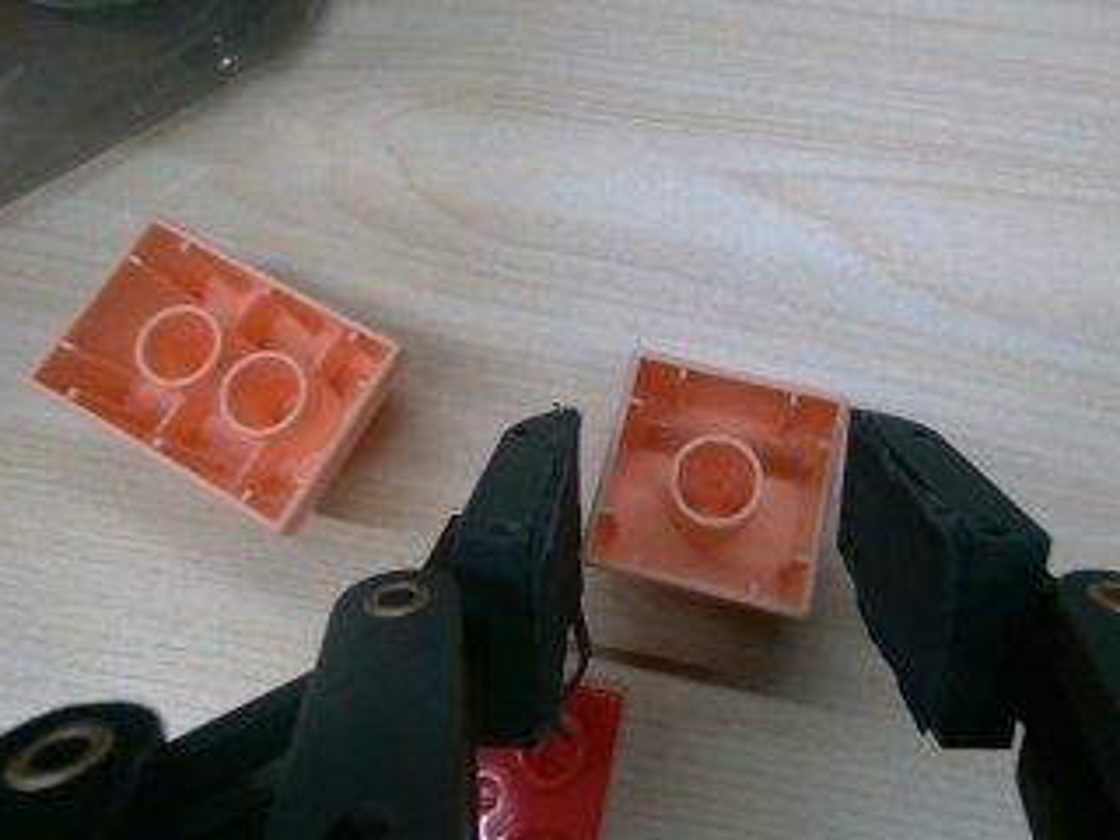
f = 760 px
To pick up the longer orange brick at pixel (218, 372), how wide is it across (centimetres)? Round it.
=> Approx. 3 cm
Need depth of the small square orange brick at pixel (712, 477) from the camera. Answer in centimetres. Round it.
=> Approx. 10 cm
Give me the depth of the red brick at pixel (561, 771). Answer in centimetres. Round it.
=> Approx. 10 cm
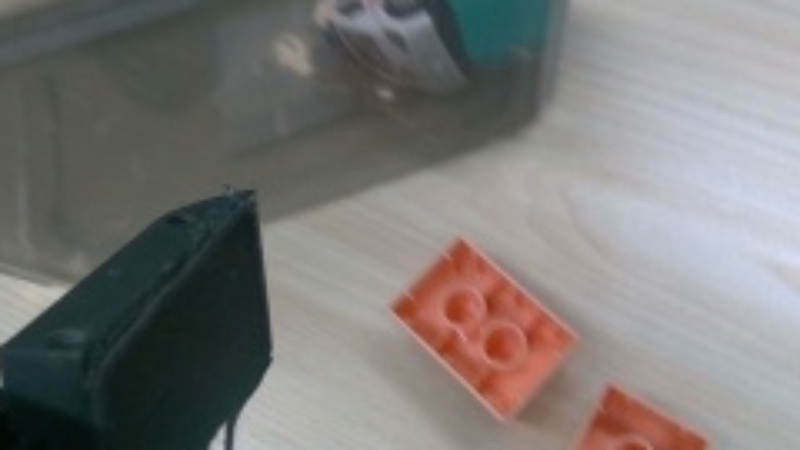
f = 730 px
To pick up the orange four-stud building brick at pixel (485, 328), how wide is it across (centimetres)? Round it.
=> Approx. 3 cm
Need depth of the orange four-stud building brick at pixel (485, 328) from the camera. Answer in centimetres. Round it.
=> Approx. 21 cm
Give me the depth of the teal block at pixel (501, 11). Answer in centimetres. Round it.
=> Approx. 19 cm
